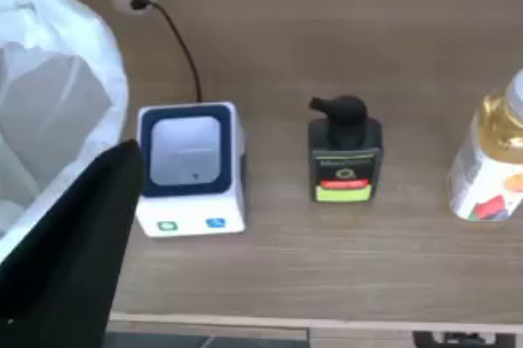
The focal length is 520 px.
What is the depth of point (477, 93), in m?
0.588
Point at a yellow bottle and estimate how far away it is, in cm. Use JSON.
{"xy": [510, 140], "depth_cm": 38.4}
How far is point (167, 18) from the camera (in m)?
0.642
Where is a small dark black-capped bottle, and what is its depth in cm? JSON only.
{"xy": [344, 135], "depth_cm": 42.0}
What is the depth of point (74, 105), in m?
0.588
